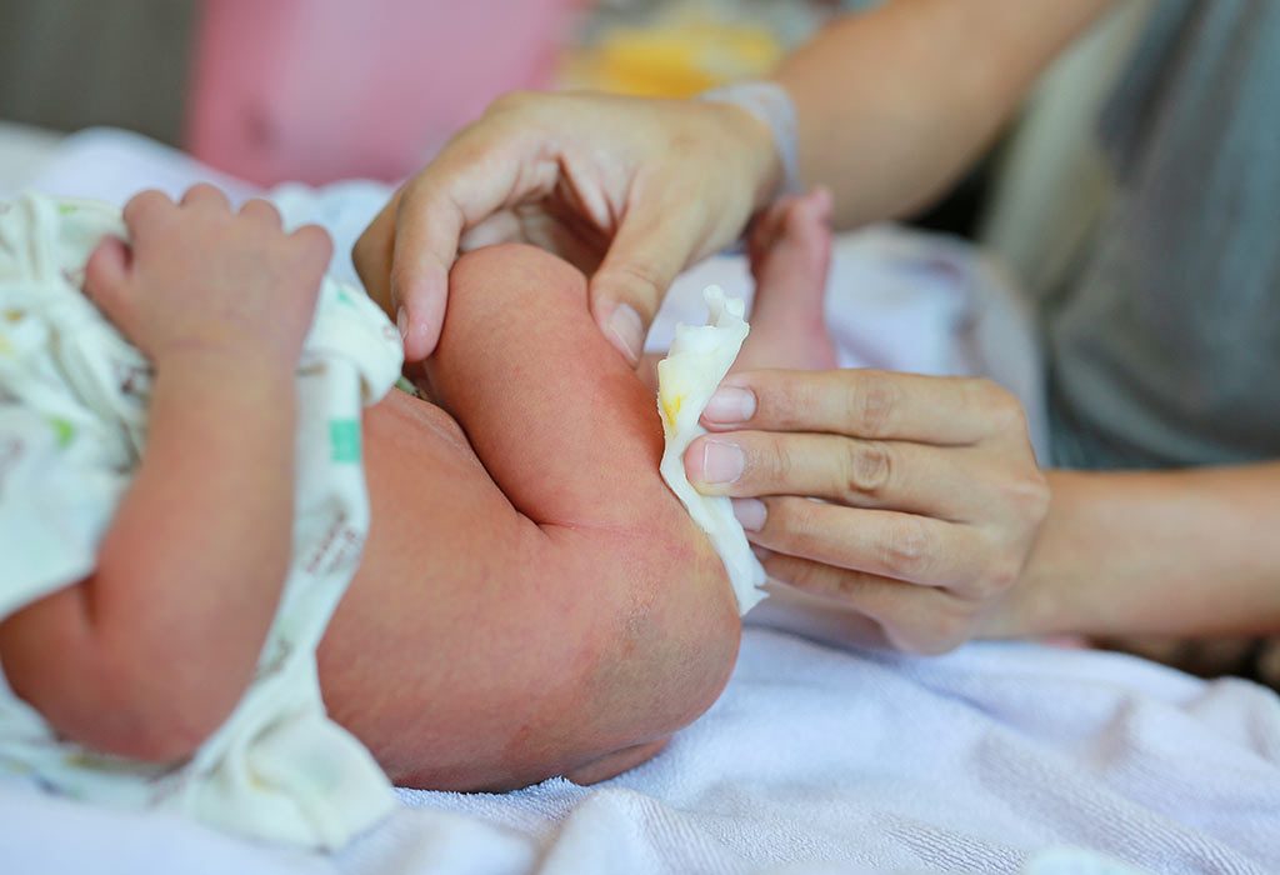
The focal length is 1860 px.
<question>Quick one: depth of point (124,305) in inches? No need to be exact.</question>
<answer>19</answer>
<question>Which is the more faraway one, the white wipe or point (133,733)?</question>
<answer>white wipe</answer>
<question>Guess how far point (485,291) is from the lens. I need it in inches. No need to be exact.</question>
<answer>23</answer>
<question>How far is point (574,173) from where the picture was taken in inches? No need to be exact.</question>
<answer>25</answer>
